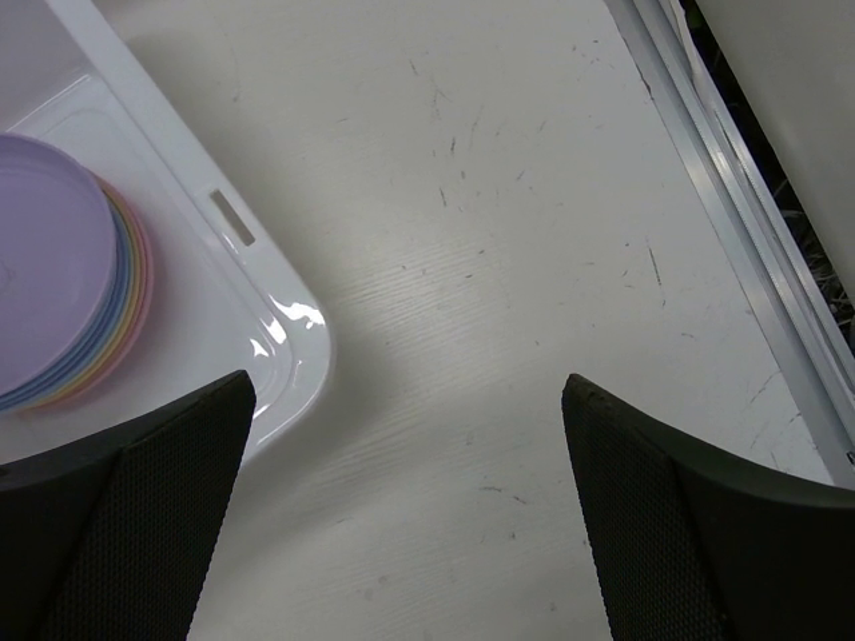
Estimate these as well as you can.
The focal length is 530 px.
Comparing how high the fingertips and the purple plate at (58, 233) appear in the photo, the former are lower.
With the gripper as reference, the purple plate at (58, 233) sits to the left.
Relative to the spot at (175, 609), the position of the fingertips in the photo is higher.
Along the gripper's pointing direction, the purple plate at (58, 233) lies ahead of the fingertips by 20.9 centimetres.
